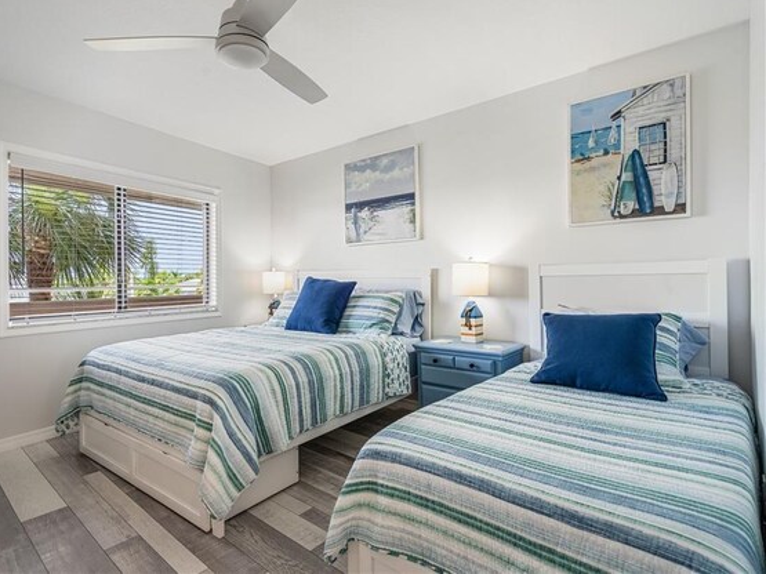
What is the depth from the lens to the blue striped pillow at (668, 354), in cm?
204.9
